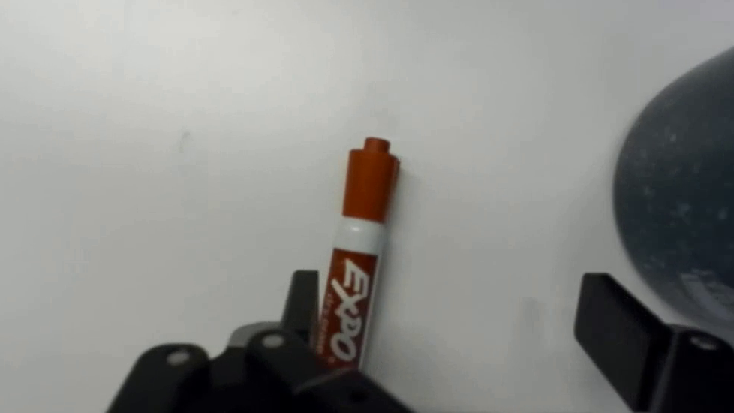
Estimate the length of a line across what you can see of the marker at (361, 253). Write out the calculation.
Physical size ≈ 1.6 cm
Opposite edges: (334, 249), (378, 257)
Size in pixels = sqrt((378 - 334)^2 + (257 - 249)^2) = 45 px
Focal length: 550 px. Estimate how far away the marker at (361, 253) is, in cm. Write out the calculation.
Depth = focal length * physical size / size in pixels = 550 * 1.6 / 45 = 19.6 cm
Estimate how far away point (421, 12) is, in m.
0.20
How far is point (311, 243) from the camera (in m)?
0.20
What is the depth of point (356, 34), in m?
0.20
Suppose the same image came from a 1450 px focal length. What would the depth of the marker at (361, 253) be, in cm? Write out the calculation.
Depth = focal length * physical size / size in pixels = 1450 * 1.6 / 45 = 51.6 cm
